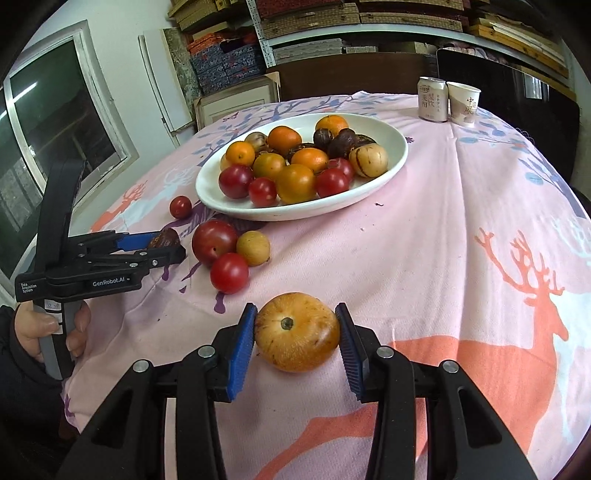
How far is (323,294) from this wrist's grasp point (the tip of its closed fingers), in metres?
0.029

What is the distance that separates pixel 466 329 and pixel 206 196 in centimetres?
25.5

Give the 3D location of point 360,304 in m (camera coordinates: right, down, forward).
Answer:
(0.040, 0.033, 0.138)

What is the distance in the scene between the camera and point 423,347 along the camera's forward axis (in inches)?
4.20

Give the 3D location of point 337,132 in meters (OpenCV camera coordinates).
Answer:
(0.053, -0.158, 0.268)

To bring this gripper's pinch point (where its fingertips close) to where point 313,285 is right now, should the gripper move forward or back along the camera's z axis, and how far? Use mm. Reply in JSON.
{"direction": "forward", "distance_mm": 29}

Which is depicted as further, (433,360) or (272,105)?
(272,105)

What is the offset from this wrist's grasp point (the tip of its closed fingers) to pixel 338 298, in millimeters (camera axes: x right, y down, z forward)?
(26, -5, 17)

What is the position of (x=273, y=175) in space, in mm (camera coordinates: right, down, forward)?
(-25, -79, 227)

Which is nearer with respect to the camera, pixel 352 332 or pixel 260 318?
pixel 352 332

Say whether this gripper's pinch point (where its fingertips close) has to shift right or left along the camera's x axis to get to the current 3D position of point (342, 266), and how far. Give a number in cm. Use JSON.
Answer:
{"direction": "right", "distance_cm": 3.2}

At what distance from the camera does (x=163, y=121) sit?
112.9 cm

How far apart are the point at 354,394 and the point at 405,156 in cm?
20.2

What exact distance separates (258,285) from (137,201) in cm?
34.8

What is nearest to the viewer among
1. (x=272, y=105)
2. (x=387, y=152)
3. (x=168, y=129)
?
(x=387, y=152)

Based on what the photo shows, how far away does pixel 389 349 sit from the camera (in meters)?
0.075

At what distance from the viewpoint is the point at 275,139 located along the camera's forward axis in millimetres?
270

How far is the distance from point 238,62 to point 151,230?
1.446 metres

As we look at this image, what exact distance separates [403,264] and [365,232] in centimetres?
4.5

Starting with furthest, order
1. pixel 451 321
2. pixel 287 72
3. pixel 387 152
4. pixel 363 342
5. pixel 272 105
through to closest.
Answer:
1. pixel 287 72
2. pixel 272 105
3. pixel 387 152
4. pixel 451 321
5. pixel 363 342

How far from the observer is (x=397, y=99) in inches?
17.65

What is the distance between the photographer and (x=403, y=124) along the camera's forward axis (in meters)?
0.335

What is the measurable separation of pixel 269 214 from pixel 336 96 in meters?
0.548

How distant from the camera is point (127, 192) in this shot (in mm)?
398

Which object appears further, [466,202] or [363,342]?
[466,202]

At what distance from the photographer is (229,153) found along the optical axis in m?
0.236

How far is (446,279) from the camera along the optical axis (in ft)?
0.432
